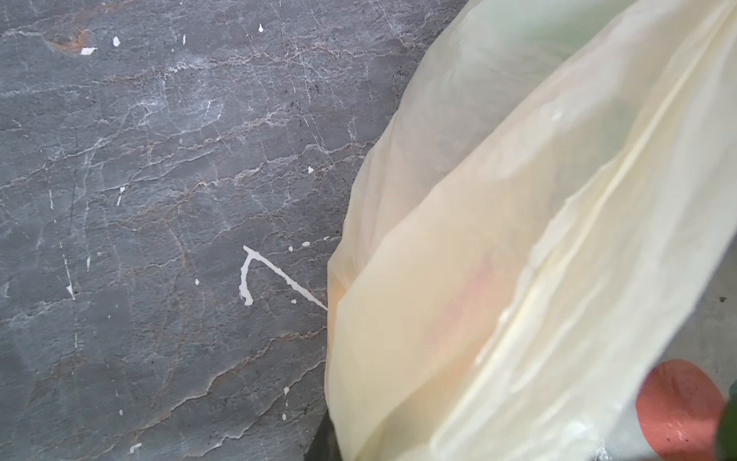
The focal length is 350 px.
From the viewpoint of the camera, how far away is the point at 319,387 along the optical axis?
0.512 ft

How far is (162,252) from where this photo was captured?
0.165 m

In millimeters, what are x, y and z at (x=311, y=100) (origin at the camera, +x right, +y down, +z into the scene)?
(-30, -64, 188)

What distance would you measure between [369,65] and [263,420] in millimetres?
173

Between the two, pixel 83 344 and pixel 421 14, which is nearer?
pixel 83 344

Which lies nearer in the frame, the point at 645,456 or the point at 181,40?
the point at 645,456

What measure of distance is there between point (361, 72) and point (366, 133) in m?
0.034

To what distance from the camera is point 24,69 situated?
0.182m

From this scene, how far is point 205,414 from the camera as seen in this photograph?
0.495ft

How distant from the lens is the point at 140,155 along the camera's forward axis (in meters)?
0.175

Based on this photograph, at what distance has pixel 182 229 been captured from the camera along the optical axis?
16.8cm

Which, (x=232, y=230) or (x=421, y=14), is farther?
(x=421, y=14)

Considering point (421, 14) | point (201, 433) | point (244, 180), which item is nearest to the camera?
point (201, 433)

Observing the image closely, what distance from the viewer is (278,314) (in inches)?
6.38

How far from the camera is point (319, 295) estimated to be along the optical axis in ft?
0.541

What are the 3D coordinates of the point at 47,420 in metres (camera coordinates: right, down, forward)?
(-0.134, 0.074, 0.146)

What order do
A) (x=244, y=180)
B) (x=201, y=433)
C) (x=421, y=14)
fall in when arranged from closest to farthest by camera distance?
(x=201, y=433), (x=244, y=180), (x=421, y=14)

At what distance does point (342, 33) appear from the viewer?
19.8 cm

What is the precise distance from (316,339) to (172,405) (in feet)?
0.215

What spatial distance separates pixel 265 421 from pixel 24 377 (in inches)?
4.10

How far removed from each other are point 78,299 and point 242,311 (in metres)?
0.073

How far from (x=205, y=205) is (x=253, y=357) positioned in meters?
0.071

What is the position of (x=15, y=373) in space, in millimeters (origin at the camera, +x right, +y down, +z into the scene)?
(-151, 57, 149)
